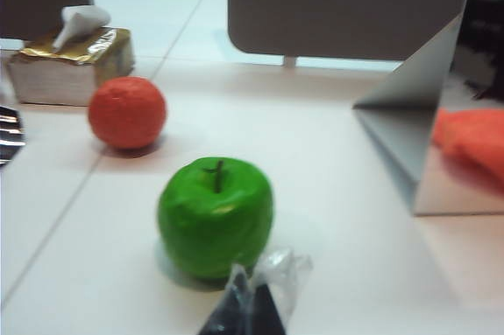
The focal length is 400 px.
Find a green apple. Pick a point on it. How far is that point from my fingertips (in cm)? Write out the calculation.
Where the fingertips would meet: at (248, 291), depth: about 9.5 cm
Green apple: at (216, 216), depth: about 24.3 cm
Forward = object depth - fingertip depth = 24.3 - 9.5 = 14.8 cm
Right of the fingertips: about -3.4 cm
Down from the fingertips: about 1.4 cm
Straight-line distance = sqrt(forward^2 + right^2 + down^2) = sqrt(14.8^2 + (-3.4)^2 + 1.4^2) = 15.2 cm
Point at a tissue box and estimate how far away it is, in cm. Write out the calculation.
Pixel: (71, 66)
Opposite edges: (11, 82), (133, 59)
Span in pixels = sqrt((133 - 11)^2 + (82 - 59)^2) = 124 px
Real span: about 15.5 cm
Distance from the camera = focal length * real span / span in pixels = 400 * 15.5 / 124 = 50.0 cm
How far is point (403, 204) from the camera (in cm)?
36.9
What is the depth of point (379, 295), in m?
0.280
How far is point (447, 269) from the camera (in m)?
0.305
